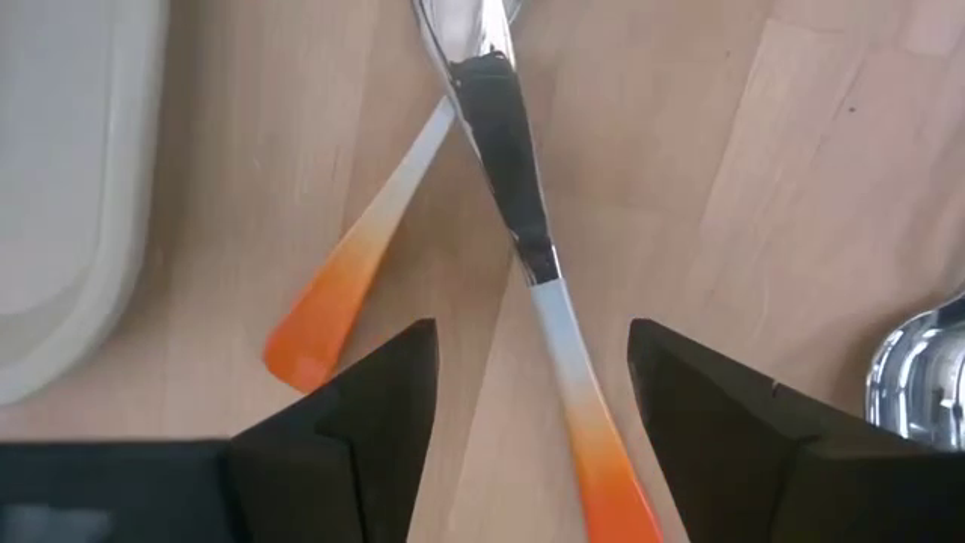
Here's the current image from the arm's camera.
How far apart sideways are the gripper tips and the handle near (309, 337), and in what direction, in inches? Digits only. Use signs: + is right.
-2.3
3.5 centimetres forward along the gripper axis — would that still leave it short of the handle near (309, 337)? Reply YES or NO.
NO
